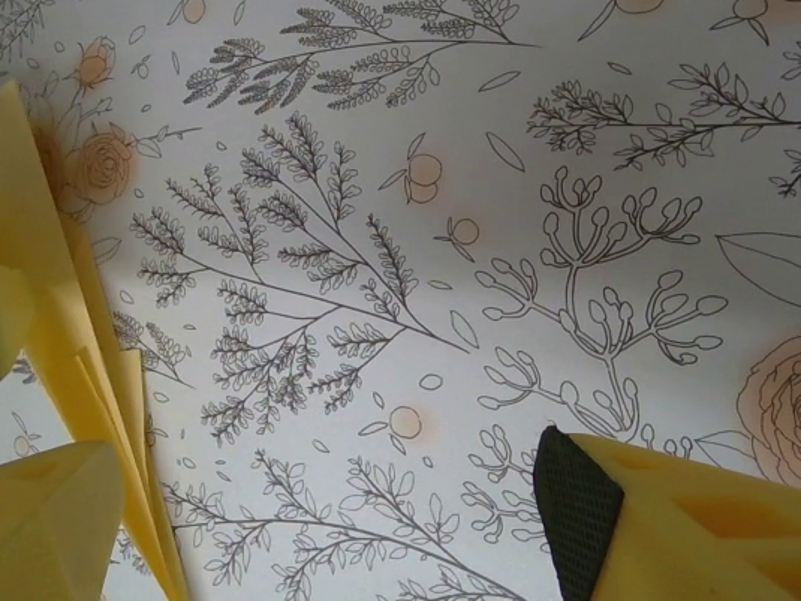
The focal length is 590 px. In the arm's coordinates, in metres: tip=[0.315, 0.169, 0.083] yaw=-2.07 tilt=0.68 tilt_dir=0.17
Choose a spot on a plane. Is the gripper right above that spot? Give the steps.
Plane: pixel (45, 257)
Going straight down, the gripper lands at: (449, 389)
Offset right in the picture ≈ -0.146 m
Offset up in the picture ≈ 0.041 m
Picture right, in the arm's axes = (cos(yaw), sin(yaw)) = (cos(-2.07), sin(-2.07)) = (-0.479, -0.878)
Picture up, in the arm's axes = (-sin(yaw), cos(yaw)) = (0.878, -0.479)
Move = offset right * picture right + offset up * picture up = -0.146 * (-0.479, -0.878) + 0.041 * (0.878, -0.479) = (0.106, 0.109) m
New position = tip + move = (0.315, 0.169) + (0.106, 0.109) = (0.421, 0.278) m
Length of the move = sqrt(0.106^2 + 0.109^2) = 0.152 m
Lined up (within 0.02 m)? 0.152 >= 0.02, so no
